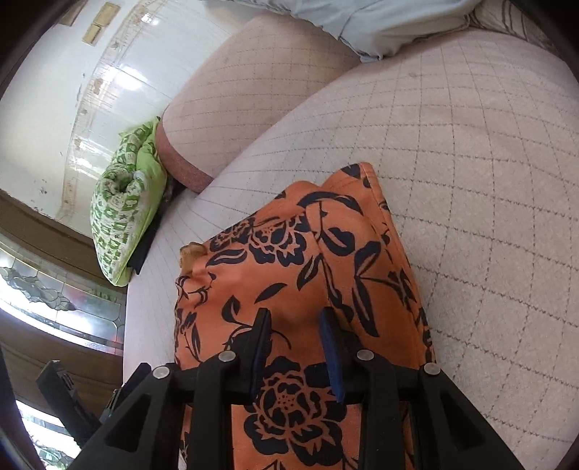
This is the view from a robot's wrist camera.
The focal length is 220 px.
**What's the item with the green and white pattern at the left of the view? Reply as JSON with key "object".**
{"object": "pillow"}

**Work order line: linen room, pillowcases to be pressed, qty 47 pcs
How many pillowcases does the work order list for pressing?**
47 pcs

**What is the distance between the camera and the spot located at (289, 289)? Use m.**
~0.134 meters

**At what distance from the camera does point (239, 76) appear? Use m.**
~0.323 meters

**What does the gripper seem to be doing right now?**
It seems to be handling an orange floral cloth on a quilted bed-like surface.

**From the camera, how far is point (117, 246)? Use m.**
~0.491 meters

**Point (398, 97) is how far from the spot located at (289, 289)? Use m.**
~0.243 meters

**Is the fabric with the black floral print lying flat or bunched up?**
bunched up with folds

